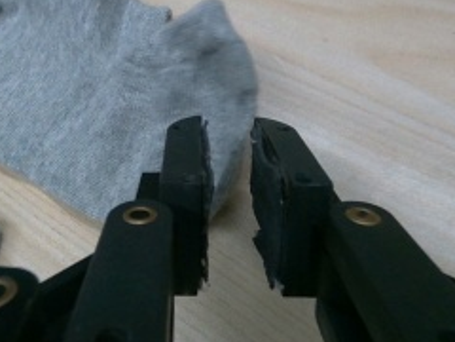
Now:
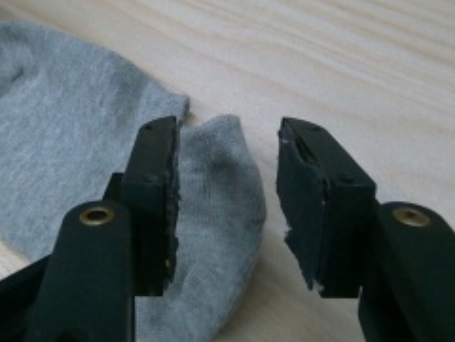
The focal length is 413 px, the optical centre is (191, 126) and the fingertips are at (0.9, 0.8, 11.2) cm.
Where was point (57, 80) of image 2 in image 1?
[38, 9]
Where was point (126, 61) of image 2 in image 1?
out of view
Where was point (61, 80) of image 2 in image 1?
[42, 8]
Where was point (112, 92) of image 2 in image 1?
[94, 7]
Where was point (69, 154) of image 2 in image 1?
[56, 76]
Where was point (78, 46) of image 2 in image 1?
out of view
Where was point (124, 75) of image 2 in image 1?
out of view
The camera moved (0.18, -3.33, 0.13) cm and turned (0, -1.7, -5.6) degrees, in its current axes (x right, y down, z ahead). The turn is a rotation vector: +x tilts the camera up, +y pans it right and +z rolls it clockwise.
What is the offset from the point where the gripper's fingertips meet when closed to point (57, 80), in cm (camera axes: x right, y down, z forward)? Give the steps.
In image 1: (38, 9)
Lens distortion: small
Without the rotation = (38, 9) rotated by (0, 1.7, 5.6) degrees = (64, -3)
Disparity in y = -3 − 80 = -83 px
Pixels from centre = -3 − 126 = -129 px
Depth = (focal length × move down − pixels from centre × move ahead) / disparity = (413 × (-3.33) − (-129) × 0.13) / (-83) = (-1375.29 − (-16.77)) / (-83) = -1358.52 / (-83) = 16.4 cm
Right of the camera = (x − centre x) × depth / focal length = (57 − 191) × 16.4 / 413 = -5.3 cm
Down from the camera = (y − centre y) × depth / focal length = (80 − 126) × 16.4 / 413 = -1.8 cm
Offset = (right, down, depth) − fingertips = (-5.3, -1.8, 16.4) − (0.9, 0.8, 11.2) = (-6.2, -2.6, 5.2) cm
Is that point where the fingertips would close? no
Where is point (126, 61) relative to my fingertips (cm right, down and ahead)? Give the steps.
In image 1: out of view, so can't triangulate
Depth by eye ≈ 16.3 cm
Right of the camera = (x − centre x) × depth / focal length = (126 − 191) × 16.3 / 413 = -2.6 cm
Down from the camera = (y − centre y) × depth / focal length = (61 − 126) × 16.3 / 413 = -2.6 cm
Offset = (right, down, depth) − fingertips = (-2.6, -2.6, 16.3) − (0.9, 0.8, 11.2) = (-3.5, -3.4, 5.1) cm
Is that point where the fingertips would close? no
